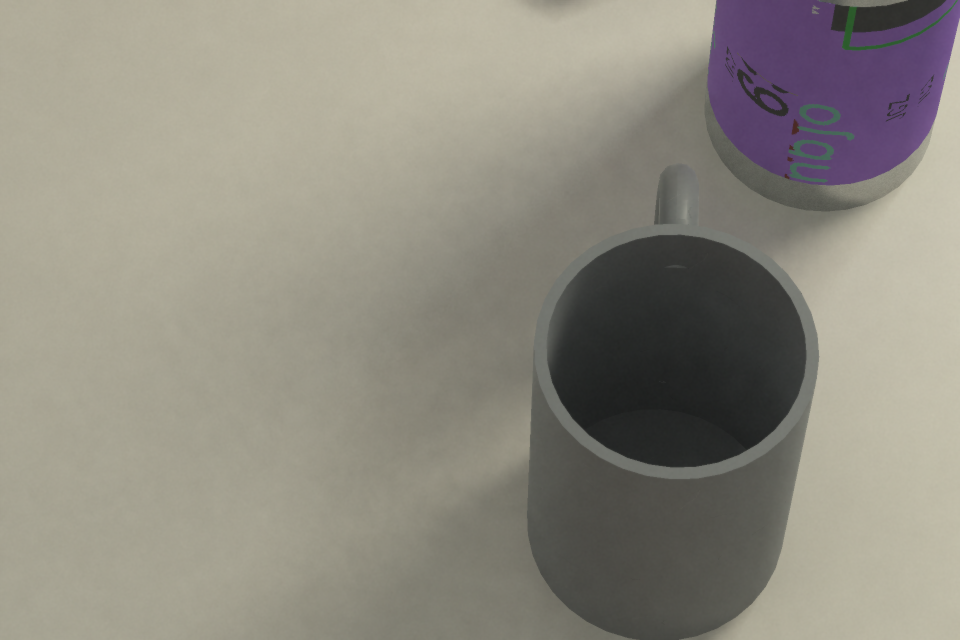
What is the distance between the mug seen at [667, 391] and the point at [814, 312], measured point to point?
I'd say 0.054 m.
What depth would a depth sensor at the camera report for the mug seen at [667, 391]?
The depth is 0.924 m.
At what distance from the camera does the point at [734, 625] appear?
Somewhere near 0.910 m.
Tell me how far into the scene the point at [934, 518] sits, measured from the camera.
0.924 m or so.
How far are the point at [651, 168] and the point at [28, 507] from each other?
My estimate is 0.197 m.
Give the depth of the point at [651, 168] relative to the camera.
Depth: 0.972 m.
